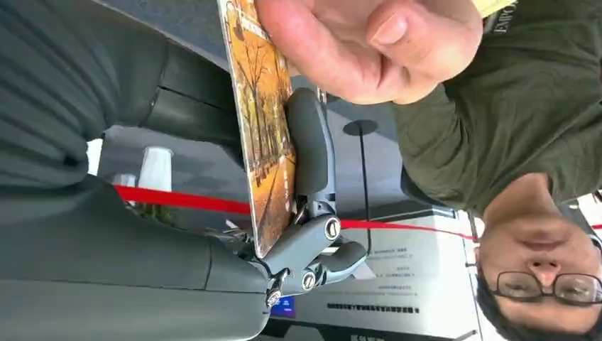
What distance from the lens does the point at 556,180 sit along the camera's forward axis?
58.6cm

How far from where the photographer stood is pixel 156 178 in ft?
8.092

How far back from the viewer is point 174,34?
4.547 feet

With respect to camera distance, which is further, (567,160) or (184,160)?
(184,160)

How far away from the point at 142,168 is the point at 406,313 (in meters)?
4.120

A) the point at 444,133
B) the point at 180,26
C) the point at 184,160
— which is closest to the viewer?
the point at 444,133

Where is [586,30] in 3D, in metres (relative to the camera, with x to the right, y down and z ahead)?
(0.523, -0.261, 0.560)

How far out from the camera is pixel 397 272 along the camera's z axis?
4755mm

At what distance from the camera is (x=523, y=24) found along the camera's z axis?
0.581 m

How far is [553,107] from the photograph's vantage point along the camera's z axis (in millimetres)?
585

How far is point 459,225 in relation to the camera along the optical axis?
14.010ft

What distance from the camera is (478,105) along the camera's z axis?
563mm

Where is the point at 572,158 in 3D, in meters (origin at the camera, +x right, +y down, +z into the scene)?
(0.527, -0.029, 0.591)

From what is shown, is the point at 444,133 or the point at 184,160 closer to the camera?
the point at 444,133

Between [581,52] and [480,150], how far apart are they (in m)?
0.272

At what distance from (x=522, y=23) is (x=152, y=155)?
247.4cm

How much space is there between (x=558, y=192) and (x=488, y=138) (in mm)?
200

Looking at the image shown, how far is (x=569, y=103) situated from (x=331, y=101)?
4.747 feet

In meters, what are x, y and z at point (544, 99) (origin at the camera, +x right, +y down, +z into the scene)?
(0.465, -0.141, 0.581)

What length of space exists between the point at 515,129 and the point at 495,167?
0.264 ft

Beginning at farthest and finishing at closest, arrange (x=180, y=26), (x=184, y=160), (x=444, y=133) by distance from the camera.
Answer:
(x=184, y=160), (x=180, y=26), (x=444, y=133)

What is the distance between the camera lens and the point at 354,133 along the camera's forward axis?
7.665 feet

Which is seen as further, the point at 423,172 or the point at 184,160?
the point at 184,160
